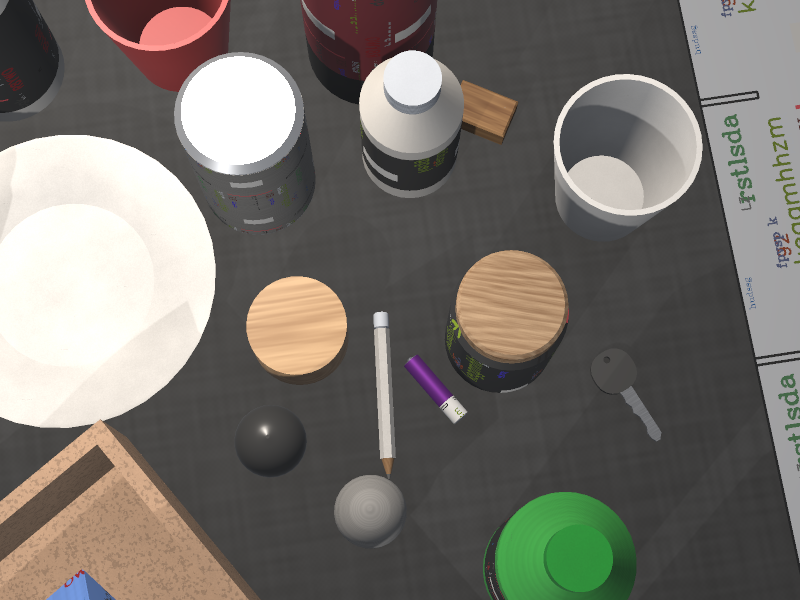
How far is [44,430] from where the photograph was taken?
798 millimetres

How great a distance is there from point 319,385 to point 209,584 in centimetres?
12.6

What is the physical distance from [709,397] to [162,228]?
32.9cm

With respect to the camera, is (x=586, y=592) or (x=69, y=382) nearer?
(x=586, y=592)

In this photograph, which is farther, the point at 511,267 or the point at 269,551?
the point at 269,551

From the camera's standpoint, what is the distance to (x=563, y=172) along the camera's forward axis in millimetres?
734

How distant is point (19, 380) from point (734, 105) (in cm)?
101.2

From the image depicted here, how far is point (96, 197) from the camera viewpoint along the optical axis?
82.2 cm

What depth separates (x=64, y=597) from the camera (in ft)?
2.252

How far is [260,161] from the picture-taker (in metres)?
0.707

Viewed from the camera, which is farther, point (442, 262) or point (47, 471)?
point (442, 262)

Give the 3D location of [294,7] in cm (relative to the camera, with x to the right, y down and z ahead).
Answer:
(-6.4, -17.8, 85.6)

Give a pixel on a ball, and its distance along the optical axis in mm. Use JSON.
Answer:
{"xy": [270, 441], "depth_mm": 758}

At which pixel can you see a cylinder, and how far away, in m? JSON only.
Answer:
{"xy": [298, 330], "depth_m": 0.776}

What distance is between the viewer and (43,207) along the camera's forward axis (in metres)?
0.822

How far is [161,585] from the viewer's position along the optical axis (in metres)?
0.777

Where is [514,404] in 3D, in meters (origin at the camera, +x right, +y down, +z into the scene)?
(0.065, 0.060, 0.803)

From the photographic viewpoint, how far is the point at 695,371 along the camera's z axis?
808 mm

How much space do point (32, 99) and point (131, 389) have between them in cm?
18.2
